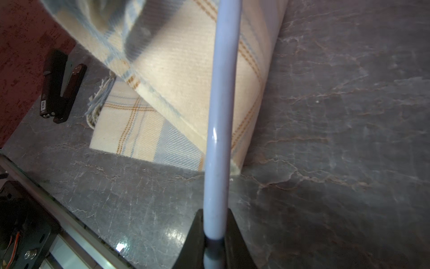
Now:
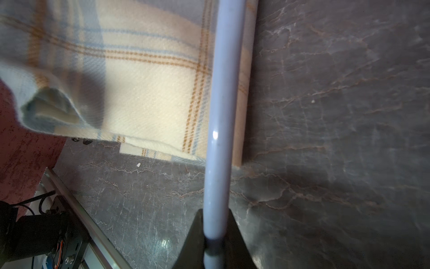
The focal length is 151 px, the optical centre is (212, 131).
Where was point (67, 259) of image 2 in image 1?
[27, 253]
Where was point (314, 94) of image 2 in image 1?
[318, 96]
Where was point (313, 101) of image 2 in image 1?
[317, 101]
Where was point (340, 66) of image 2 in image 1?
[339, 76]
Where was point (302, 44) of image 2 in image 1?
[308, 54]
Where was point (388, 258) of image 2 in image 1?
[375, 224]
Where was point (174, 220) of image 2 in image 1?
[178, 203]
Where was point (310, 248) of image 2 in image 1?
[315, 221]
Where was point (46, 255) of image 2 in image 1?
out of view
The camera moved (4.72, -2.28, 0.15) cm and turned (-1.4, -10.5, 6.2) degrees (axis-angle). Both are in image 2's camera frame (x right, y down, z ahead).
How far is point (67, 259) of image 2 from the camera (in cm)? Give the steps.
In image 1: (27, 253)
Lens distortion: small, but non-square pixels can throw off triangulation
Depth by eye ≈ 25.1 cm
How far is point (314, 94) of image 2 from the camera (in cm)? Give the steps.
In image 1: (318, 96)
Lens distortion: small
Without the rotation = (318, 96) rotated by (1.4, 10.5, -6.2) degrees = (361, 71)
Parallax in x = 361 - 314 = 47 px
Pixels from centre = 361 - 212 = 149 px
Depth = (focal length * move right - pixels from centre * move ahead) / parallax = (151 * 4.72 - 149 * 0.15) / 47 = (712.72 - 22.35) / 47 = 690.37 / 47 = 14.7 cm
